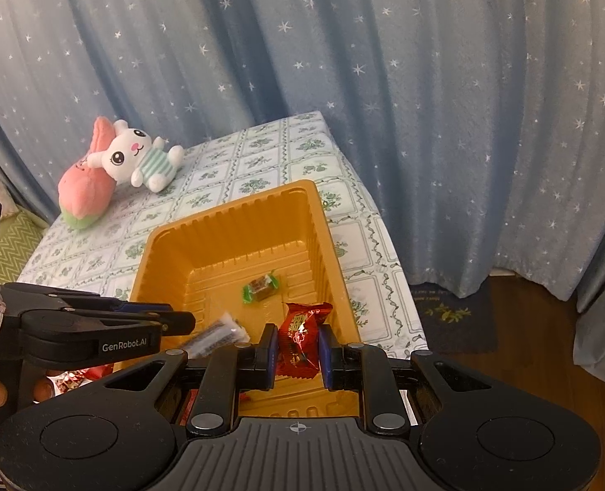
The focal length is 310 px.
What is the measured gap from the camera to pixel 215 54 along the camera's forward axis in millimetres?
579

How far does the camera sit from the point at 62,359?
0.344 feet

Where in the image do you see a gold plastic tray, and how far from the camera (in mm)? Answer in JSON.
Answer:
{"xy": [232, 224], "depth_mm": 364}

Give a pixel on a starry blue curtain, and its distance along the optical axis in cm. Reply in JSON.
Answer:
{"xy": [423, 116], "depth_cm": 67.9}

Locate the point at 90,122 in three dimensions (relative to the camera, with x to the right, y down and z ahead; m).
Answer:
(-0.715, -0.426, 0.815)

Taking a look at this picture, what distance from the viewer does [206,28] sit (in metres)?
0.534

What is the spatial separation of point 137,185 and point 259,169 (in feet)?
0.839

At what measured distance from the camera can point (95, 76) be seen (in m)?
0.722

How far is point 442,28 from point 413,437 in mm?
731

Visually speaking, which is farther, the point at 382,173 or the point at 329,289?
the point at 382,173

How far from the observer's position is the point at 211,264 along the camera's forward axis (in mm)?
386

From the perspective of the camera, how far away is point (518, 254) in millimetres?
975

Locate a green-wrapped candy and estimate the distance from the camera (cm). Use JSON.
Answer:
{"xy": [262, 288], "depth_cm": 31.8}

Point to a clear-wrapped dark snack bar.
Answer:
(215,338)

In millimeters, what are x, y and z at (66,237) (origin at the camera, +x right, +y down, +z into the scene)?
(-574, -26, 598)

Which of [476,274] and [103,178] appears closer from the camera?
[103,178]

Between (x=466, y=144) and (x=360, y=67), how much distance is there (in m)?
0.319

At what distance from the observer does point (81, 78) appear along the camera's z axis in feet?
2.308

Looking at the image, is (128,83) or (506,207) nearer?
(128,83)

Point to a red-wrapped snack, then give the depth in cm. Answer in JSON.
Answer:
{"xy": [301, 336], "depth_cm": 12.9}

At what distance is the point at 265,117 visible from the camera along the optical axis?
0.753 metres

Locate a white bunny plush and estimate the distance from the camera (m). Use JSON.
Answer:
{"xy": [139, 157], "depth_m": 0.543}

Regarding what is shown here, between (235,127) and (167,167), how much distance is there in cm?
21.6
